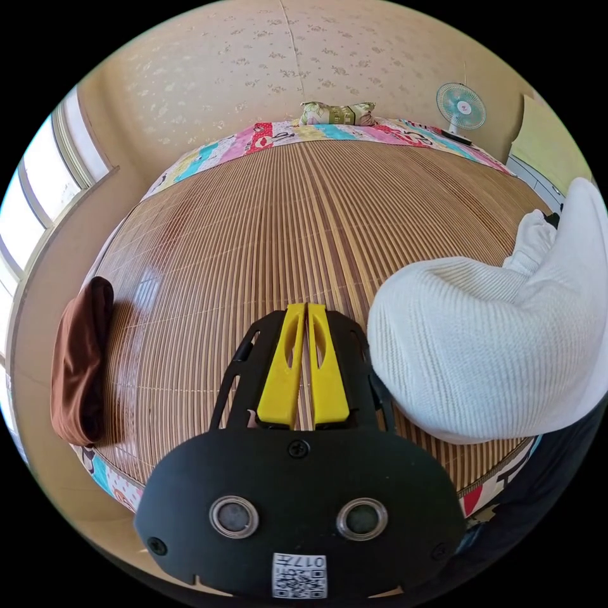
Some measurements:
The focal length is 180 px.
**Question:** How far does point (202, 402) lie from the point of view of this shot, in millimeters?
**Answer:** 160 mm.

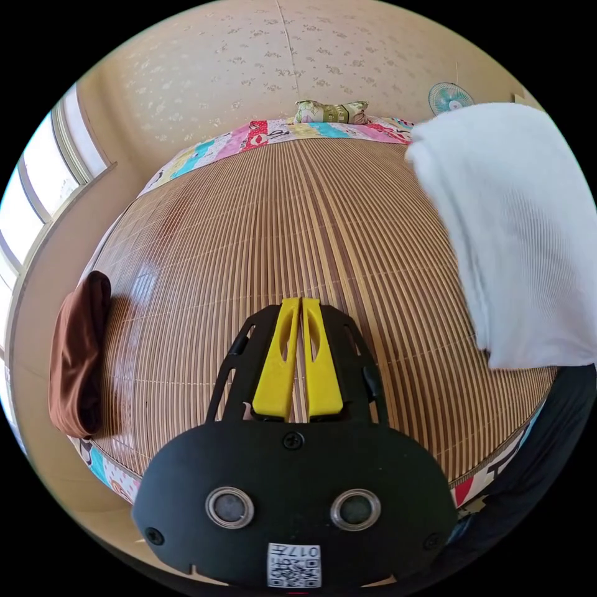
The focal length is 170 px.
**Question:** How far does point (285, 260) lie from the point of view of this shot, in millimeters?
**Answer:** 226 mm.

